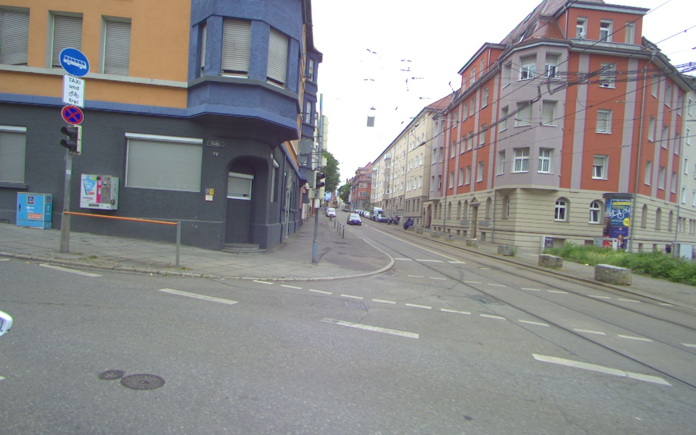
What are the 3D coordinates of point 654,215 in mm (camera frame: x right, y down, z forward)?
(24823, -125, 29024)

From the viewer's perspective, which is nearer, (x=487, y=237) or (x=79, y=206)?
(x=79, y=206)

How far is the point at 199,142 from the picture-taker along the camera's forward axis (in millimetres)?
11959

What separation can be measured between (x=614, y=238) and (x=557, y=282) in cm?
1265

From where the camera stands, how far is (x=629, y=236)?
22629mm

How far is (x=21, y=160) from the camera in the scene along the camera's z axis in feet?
38.6

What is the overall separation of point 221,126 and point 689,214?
146 feet

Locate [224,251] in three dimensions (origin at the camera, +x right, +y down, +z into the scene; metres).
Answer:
(-4.10, 1.09, 11.95)

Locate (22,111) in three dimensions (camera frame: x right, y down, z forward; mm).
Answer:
(-10310, -3245, 11563)

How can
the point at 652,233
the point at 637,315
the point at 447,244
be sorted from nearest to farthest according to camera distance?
the point at 637,315, the point at 447,244, the point at 652,233

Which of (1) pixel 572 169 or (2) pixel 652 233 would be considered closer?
(1) pixel 572 169

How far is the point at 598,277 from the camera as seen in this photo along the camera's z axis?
12625 millimetres

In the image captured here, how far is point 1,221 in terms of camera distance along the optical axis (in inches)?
451

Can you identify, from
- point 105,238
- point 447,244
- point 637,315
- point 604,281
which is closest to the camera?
point 637,315

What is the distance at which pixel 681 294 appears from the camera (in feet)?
35.6

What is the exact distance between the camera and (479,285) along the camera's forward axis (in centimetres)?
1048

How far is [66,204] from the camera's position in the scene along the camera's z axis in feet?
37.1

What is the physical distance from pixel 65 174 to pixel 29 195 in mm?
1136

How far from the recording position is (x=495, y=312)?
7.14m

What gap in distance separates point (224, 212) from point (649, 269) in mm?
16716

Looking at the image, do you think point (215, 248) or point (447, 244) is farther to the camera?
point (447, 244)

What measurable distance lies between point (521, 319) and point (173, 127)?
37.4 ft

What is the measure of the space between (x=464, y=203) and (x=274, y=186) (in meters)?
25.7
